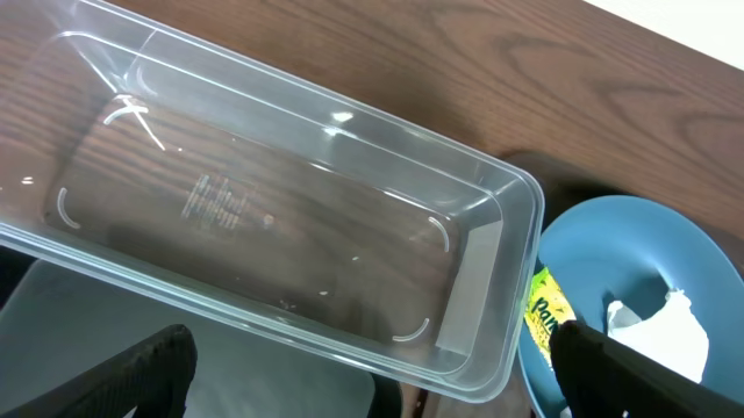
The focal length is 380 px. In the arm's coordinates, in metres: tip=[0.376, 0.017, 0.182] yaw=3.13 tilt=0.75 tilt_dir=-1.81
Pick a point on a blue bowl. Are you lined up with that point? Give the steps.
Blue bowl: at (623, 250)
Going straight down, the gripper lands at: (320, 324)
Offset right in the picture ~ 0.252 m
Offset up in the picture ~ 0.060 m
Picture right, in the arm's axes = (cos(yaw), sin(yaw)) = (cos(3.13), sin(3.13)) = (-1.000, 0.012)
Picture up, in the arm's axes = (-sin(yaw), cos(yaw)) = (-0.012, -1.000)
Move = offset right * picture right + offset up * picture up = 0.252 * (-1.000, 0.012) + 0.060 * (-0.012, -1.000) = (-0.253, -0.057) m
Goal = tip + move = (0.376, 0.017) + (-0.253, -0.057) = (0.123, -0.040) m
Length of the move = sqrt((-0.253)**2 + (-0.057)**2) = 0.259 m
Lined up (within 0.02 m)? 0.259 >= 0.02, so no
